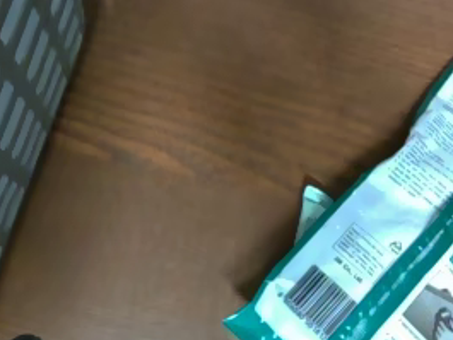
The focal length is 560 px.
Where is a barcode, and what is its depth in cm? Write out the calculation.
Pixel: (317, 298)
Endpoints: (297, 282), (340, 322)
Size in the image = √((340 - 297)² + (322 - 282)²) = 59 px
True size ≈ 3.6 cm
Depth = focal length × true size / size in the image = 560 × 3.6 / 59 = 34.2 cm
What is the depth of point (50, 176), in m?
0.38
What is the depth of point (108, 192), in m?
0.38
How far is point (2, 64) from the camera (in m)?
0.24
